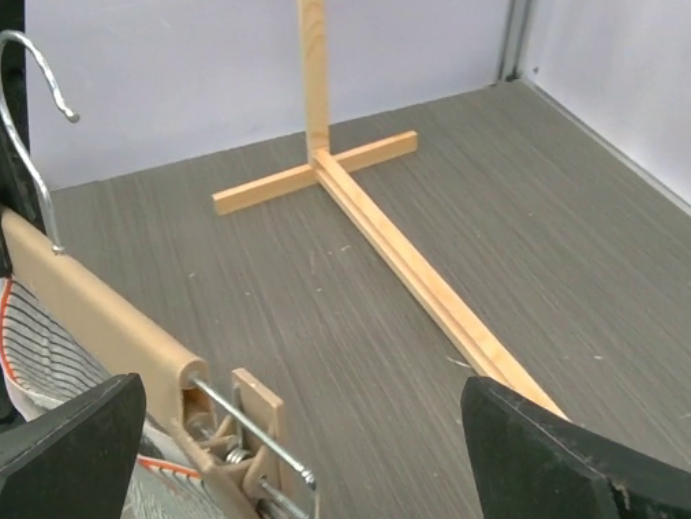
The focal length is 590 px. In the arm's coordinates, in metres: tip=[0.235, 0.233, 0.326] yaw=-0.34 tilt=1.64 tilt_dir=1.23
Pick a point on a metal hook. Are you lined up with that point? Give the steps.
Metal hook: pixel (10, 36)
Going straight down, the gripper lands: below the image
Offset right in the image: about -0.115 m
Offset up in the image: about 0.150 m
Image right, in the arm's axes = (cos(yaw), sin(yaw)) = (cos(-0.34), sin(-0.34)) = (0.943, -0.333)
Image up, in the arm's axes = (-sin(yaw), cos(yaw)) = (0.333, 0.943)
Move = offset right * image right + offset up * image up = -0.115 * (0.943, -0.333) + 0.150 * (0.333, 0.943) = (-0.058, 0.180) m
Goal = tip + move = (0.235, 0.233) + (-0.058, 0.180) = (0.177, 0.413) m
Length of the move = sqrt((-0.058)^2 + 0.180^2) = 0.189 m
Lined up (within 0.02 m)? 0.189 >= 0.02, so no
